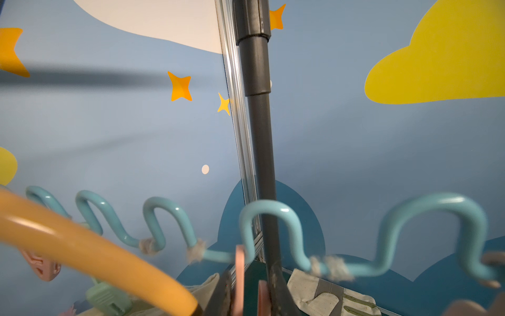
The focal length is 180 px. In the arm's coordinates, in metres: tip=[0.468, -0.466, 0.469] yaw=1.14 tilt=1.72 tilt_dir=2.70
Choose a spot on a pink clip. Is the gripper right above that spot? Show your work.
Pink clip: pixel (240, 262)
Spot straight below the gripper: (249, 271)
Gap right in the image ≈ -0.002 m
Gap up in the image ≈ -0.004 m
Image right, in the arm's axes = (cos(yaw), sin(yaw)) = (cos(1.14), sin(1.14)) = (0.418, 0.909)
Image up, in the arm's axes = (-sin(yaw), cos(yaw)) = (-0.909, 0.418)
Move = gap right · image right + gap up · image up = -0.002 · (0.418, 0.909) + (-0.004) · (-0.909, 0.418) = (0.003, -0.003) m
New position = tip + move = (0.468, -0.466) + (0.003, -0.003) = (0.471, -0.469) m
Length of the move = √(0.003² + (-0.003)²) = 0.004 m
Lined up (within 0.02 m)? 0.004 < 0.02, so yes
